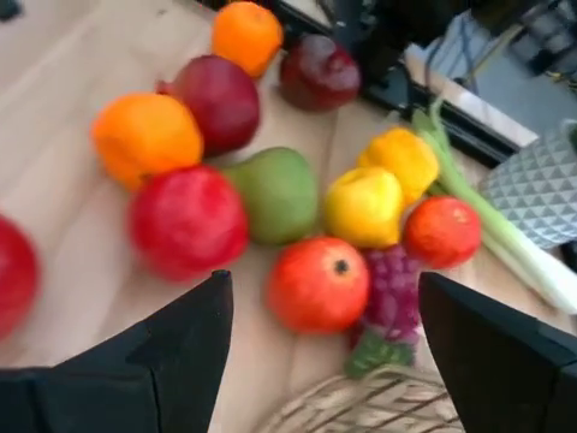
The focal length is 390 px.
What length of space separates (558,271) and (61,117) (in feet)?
1.78

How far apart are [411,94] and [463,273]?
0.826 feet

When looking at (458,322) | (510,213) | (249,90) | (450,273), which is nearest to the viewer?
(458,322)

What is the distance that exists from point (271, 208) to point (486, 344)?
0.740 ft

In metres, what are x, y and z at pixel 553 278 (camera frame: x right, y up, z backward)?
(0.315, -0.074, -0.452)

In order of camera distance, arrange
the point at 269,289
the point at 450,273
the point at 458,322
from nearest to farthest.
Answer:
the point at 458,322 < the point at 269,289 < the point at 450,273

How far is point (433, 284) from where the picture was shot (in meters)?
0.10

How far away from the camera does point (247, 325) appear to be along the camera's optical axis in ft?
0.96

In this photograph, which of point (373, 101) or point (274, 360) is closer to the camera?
point (274, 360)

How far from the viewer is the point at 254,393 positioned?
0.27 m

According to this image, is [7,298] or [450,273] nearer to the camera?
[7,298]

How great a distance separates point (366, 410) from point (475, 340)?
24.8cm

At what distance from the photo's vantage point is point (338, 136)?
1.502 feet

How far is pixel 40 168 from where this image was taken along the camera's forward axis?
284 mm

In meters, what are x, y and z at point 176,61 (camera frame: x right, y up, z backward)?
(-0.115, 0.158, -0.400)

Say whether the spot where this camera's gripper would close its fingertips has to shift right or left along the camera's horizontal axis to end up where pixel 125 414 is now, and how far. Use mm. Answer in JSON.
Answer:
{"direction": "left", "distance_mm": 34}

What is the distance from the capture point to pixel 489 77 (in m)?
3.16

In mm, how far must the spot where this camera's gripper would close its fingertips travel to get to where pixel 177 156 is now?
196

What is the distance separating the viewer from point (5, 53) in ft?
1.05

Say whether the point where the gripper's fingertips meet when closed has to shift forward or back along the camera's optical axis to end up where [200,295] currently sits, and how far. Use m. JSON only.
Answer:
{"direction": "back", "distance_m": 0.021}

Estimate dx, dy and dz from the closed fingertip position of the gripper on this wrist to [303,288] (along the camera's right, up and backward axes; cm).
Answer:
(-0.2, -3.0, -16.0)

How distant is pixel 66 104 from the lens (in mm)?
320

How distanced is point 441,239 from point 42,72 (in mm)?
380

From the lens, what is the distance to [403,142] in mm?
390

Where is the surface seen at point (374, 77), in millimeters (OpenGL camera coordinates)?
(112, 180, -502)

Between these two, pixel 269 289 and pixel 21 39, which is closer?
pixel 269 289

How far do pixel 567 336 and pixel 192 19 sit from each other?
0.48 metres
